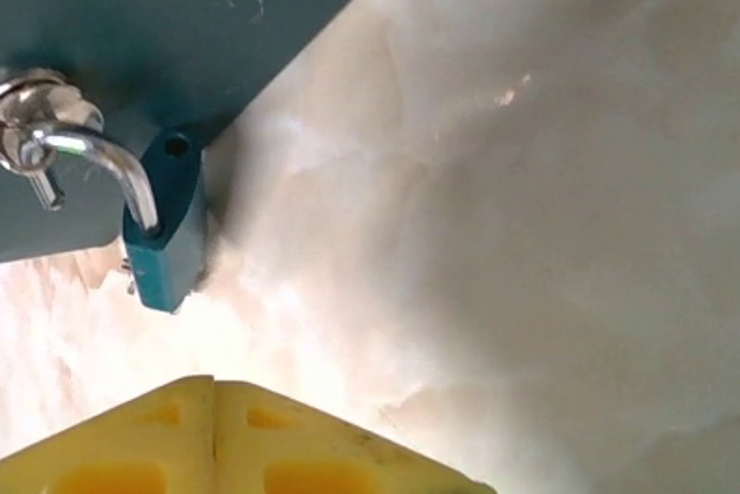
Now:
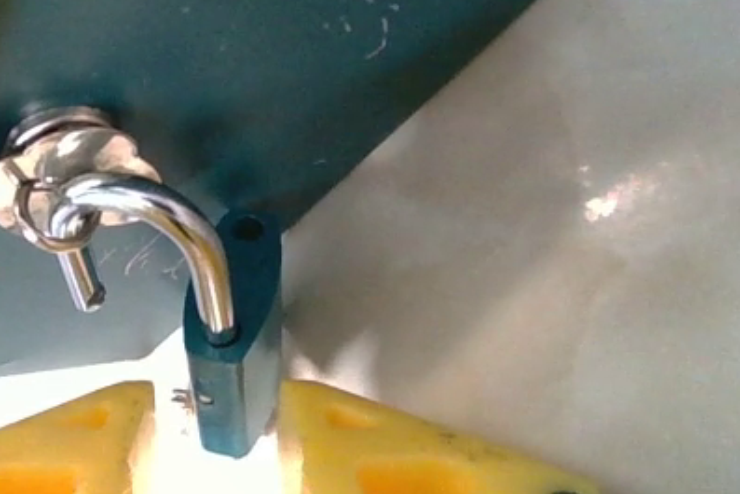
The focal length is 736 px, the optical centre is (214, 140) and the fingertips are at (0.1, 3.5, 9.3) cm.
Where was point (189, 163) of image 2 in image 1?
[124, 98]
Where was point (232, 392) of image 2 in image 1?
[159, 270]
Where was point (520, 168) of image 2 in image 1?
[368, 100]
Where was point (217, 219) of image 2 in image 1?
[145, 147]
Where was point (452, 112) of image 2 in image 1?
[323, 55]
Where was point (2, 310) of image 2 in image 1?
out of view
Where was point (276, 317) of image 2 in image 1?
[199, 207]
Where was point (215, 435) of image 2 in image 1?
[151, 296]
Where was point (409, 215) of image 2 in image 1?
[296, 130]
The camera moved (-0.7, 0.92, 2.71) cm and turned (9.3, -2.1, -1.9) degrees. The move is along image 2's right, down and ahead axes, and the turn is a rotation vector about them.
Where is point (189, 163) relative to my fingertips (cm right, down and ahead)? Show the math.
In image 1: (124, 98)
Lens distortion: small
Corrected for the turn = (124, 98) rotated by (-9.3, 2.1, 1.9) degrees = (151, 215)
Parallax in y = 215 - 163 = 52 px
Pixels from centre = 215 - 140 = 75 px
Depth = (focal length * move down - pixels from centre * move ahead) / parallax = (736 * 0.92 - 75 * 2.71) / 52 = (677.12 - 203.25) / 52 = 473.87 / 52 = 9.1 cm
Right of the camera = (x - centre x) * depth / focal length = (189 - 214) * 9.1 / 736 = -0.3 cm
Down from the camera = (y - centre y) * depth / focal length = (163 - 140) * 9.1 / 736 = 0.3 cm
Offset = (right, down, depth) - fingertips = (-0.3, 0.3, 9.1) - (0.1, 3.5, 9.3) = (-0.4, -3.2, -0.2) cm
Would the fingertips close on that exact spot? no
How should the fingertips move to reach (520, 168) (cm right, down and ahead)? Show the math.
In image 1: (368, 100)
Lens distortion: small
Corrected for the turn = (368, 100) rotated by (-9.3, 2.1, 1.9) degrees = (397, 226)
Parallax in x = 397 - 520 = -123 px
Pixels from centre = 397 - 214 = 183 px
Depth = (focal length * move right - pixels from centre * move ahead) / parallax = (736 * (-0.7) - 183 * 2.71) / (-123) = (-515.2 - 495.93) / (-123) = -1011.13 / (-123) = 8.2 cm
Right of the camera = (x - centre x) * depth / focal length = (520 - 214) * 8.2 / 736 = 3.4 cm
Down from the camera = (y - centre y) * depth / focal length = (168 - 140) * 8.2 / 736 = 0.3 cm
Offset = (right, down, depth) - fingertips = (3.4, 0.3, 8.2) - (0.1, 3.5, 9.3) = (3.3, -3.2, -1.1) cm
Would the fingertips close on that exact spot? no
